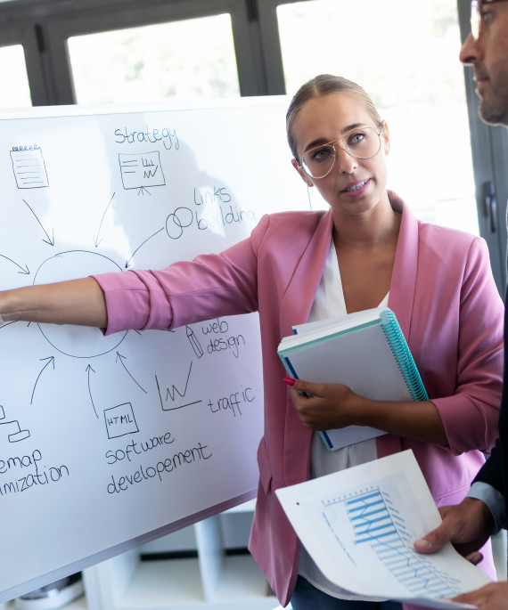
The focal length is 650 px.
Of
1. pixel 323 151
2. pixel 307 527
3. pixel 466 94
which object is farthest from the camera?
pixel 466 94

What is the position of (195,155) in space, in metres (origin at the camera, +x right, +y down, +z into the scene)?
(-0.14, -0.37, 1.62)

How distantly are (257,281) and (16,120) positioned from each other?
0.60 metres

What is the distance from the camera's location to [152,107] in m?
1.55

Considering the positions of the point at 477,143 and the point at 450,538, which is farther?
the point at 477,143

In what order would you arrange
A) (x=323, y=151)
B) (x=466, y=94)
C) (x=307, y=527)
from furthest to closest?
(x=466, y=94) → (x=323, y=151) → (x=307, y=527)

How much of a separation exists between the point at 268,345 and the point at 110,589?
5.19 ft

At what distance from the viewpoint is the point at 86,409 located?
1.41m

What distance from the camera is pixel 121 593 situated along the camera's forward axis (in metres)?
2.53

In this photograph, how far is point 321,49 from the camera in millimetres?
2592

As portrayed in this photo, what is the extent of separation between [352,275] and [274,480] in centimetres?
45

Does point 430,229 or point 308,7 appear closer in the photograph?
point 430,229

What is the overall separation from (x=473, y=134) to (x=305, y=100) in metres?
1.47

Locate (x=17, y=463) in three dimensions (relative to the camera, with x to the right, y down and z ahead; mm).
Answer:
(-476, 319, 1318)

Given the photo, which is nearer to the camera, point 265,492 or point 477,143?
point 265,492

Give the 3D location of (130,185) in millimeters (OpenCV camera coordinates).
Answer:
(-283, -274, 1500)

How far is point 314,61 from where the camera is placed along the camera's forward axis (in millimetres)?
2602

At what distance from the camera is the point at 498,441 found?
104 centimetres

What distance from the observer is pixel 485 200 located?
2.55 m

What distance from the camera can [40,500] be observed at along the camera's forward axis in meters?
1.34

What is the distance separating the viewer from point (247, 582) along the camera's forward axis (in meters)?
2.52

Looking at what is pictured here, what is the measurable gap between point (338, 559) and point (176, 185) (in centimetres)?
97

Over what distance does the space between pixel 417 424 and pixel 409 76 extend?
1826mm
